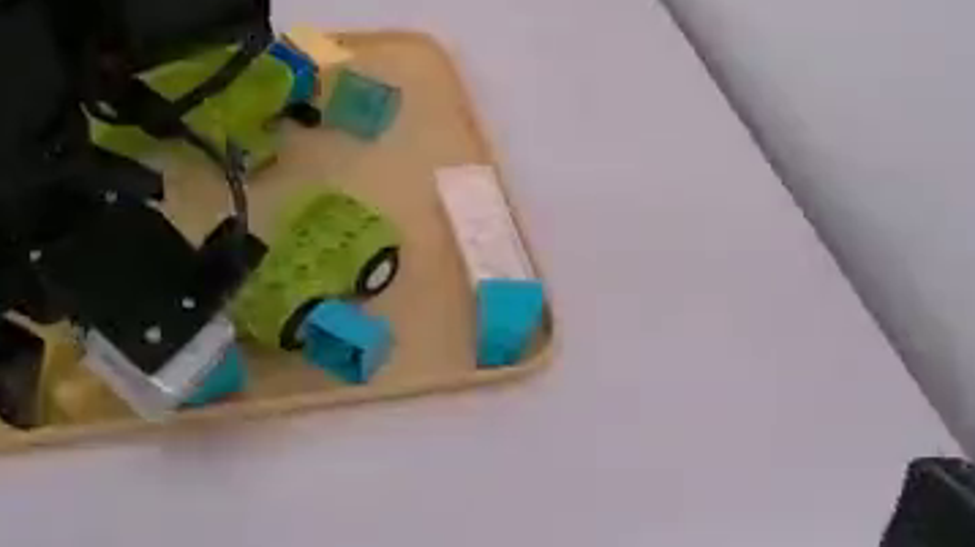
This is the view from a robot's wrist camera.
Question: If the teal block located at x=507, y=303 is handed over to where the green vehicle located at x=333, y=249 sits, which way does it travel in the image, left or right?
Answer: left

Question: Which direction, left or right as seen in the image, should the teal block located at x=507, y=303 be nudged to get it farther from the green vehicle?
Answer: right

